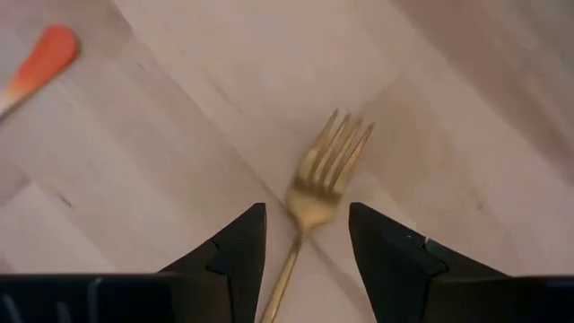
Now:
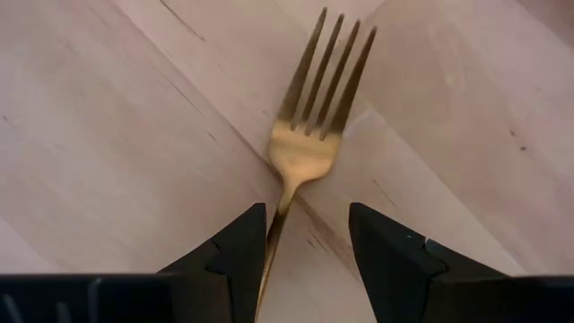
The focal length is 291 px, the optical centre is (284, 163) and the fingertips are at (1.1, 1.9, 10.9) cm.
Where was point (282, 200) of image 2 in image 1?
[296, 238]
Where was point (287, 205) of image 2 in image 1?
[300, 241]
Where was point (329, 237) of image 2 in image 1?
[332, 269]
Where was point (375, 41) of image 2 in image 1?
[373, 131]
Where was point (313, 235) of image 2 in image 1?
[321, 267]
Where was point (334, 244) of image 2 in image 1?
[338, 276]
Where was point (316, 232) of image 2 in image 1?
[323, 265]
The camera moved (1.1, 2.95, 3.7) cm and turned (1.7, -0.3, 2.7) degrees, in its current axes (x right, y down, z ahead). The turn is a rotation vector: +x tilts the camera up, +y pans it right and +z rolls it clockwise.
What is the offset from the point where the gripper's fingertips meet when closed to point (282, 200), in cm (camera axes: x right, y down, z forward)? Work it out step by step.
Same point in image 1: (296, 238)
Lens distortion: small
With the camera's turn undone = (296, 238) rotated by (-1.7, 0.3, -2.7) degrees = (301, 247)
Parallax in y = 247 − 200 = 47 px
Pixels from centre = 247 − 163 = 84 px
Depth = (focal length × move down − pixels from centre × move ahead) / parallax = (291 × 2.95 − 84 × 3.7) / 47 = (858.45 − 310.8) / 47 = 547.65 / 47 = 11.7 cm
Right of the camera = (x − centre x) × depth / focal length = (282 − 284) × 11.7 / 291 = -0.1 cm
Down from the camera = (y − centre y) × depth / focal length = (200 − 163) × 11.7 / 291 = 1.5 cm
Offset = (right, down, depth) − fingertips = (-0.1, 1.5, 11.7) − (1.1, 1.9, 10.9) = (-1.2, -0.4, 0.8) cm
Between the fingers? maybe
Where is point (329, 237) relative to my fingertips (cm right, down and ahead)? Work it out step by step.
Same point in image 1: (332, 269)
Lens distortion: small
With the camera's turn undone = (332, 269) rotated by (-1.7, 0.3, -2.7) degrees = (339, 277)
Parallax in y = 277 − 237 = 40 px
Pixels from centre = 277 − 163 = 114 px
Depth = (focal length × move down − pixels from centre × move ahead) / parallax = (291 × 2.95 − 114 × 3.7) / 40 = (858.45 − 421.8) / 40 = 436.65 / 40 = 10.9 cm
Right of the camera = (x − centre x) × depth / focal length = (329 − 284) × 10.9 / 291 = 1.7 cm
Down from the camera = (y − centre y) × depth / focal length = (237 − 163) × 10.9 / 291 = 2.8 cm
Offset = (right, down, depth) − fingertips = (1.7, 2.8, 10.9) − (1.1, 1.9, 10.9) = (0.6, 0.9, 0.0) cm
Between the fingers? yes
